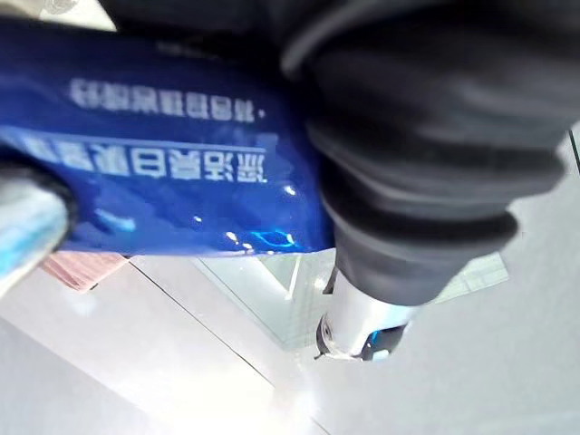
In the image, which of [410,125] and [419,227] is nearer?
[410,125]

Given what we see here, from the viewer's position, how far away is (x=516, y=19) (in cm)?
6.0

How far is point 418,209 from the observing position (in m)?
0.076

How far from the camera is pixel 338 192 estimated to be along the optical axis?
0.083 metres

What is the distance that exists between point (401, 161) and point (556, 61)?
42 millimetres

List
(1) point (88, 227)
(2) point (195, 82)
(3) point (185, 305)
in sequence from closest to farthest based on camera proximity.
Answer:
1. (2) point (195, 82)
2. (1) point (88, 227)
3. (3) point (185, 305)

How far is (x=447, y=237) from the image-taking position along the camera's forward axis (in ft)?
0.285

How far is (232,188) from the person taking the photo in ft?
0.334

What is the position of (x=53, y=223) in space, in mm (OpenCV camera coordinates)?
(-71, -1, 80)

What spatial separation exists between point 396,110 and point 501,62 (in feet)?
0.090

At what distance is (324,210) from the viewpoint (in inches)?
4.45

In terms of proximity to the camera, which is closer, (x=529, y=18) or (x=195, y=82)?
(x=529, y=18)

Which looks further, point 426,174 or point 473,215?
point 473,215

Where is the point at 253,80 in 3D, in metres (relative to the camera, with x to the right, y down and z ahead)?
(-0.013, -0.041, 0.078)

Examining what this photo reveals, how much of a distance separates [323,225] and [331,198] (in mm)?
33

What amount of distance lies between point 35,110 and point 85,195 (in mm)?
29

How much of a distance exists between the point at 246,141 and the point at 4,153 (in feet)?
0.212

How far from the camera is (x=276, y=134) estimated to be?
3.62 inches

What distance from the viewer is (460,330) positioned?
88.9 cm

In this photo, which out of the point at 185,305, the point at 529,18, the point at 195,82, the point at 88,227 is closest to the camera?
the point at 529,18

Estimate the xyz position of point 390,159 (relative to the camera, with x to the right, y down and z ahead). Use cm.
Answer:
(2.2, -1.5, 6.4)

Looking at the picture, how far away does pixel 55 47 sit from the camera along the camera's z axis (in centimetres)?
6.7

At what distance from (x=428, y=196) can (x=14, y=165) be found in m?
0.110
